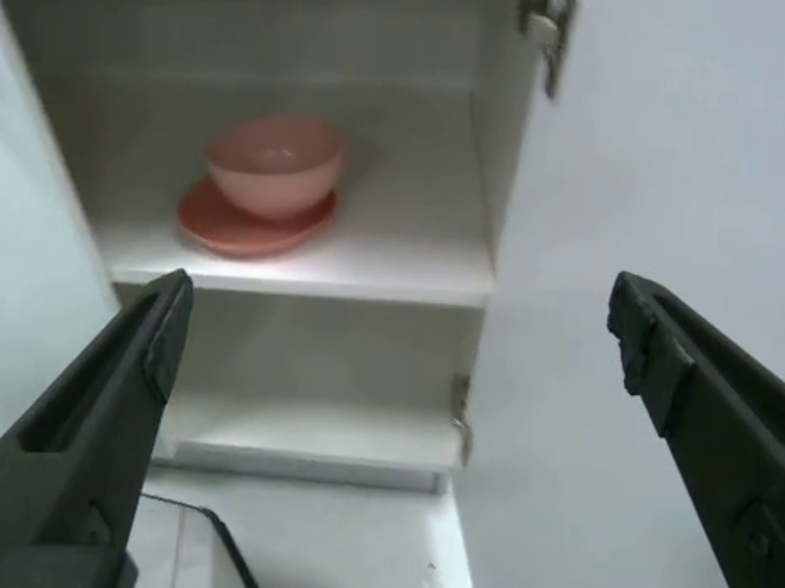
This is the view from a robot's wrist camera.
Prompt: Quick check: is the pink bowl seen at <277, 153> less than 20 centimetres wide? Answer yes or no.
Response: yes

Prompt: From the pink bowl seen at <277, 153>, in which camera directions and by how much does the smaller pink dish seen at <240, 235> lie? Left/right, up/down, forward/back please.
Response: left 2.3 centimetres, down 10.0 centimetres and back 7.4 centimetres

